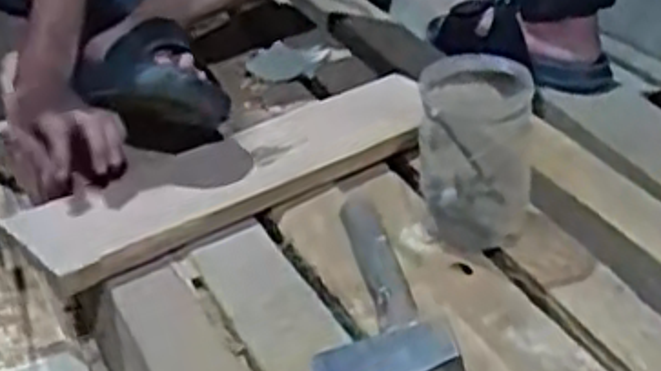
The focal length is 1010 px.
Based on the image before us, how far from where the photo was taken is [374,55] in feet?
4.398

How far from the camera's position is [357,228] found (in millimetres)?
913

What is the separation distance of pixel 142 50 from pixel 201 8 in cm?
16.0

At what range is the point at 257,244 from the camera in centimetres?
92.2

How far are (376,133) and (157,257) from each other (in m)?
0.263

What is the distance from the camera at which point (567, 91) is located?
1.256 m

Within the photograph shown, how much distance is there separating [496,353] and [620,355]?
10.0 centimetres

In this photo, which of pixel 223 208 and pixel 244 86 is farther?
pixel 244 86

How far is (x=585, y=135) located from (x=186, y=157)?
18.10 inches

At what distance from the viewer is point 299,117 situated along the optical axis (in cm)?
106.4

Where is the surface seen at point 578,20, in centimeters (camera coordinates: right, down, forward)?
(30.2, -20.1, 122.4)

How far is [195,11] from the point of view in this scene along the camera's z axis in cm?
111.4

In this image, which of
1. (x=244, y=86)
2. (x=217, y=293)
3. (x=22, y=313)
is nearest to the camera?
(x=217, y=293)

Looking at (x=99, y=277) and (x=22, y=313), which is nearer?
(x=99, y=277)

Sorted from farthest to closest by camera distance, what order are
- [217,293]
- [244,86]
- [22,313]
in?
[244,86]
[22,313]
[217,293]

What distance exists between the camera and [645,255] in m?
0.845

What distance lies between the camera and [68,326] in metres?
1.011

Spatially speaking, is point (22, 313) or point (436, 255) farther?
point (22, 313)

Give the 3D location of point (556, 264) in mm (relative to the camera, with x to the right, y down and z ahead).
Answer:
(197, 69, 871)

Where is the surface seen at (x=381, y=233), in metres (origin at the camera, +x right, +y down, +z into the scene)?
(0.045, 0.042, 0.887)

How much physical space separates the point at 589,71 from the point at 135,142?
0.571 meters

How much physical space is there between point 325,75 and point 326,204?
0.335m

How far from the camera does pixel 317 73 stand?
1273 millimetres
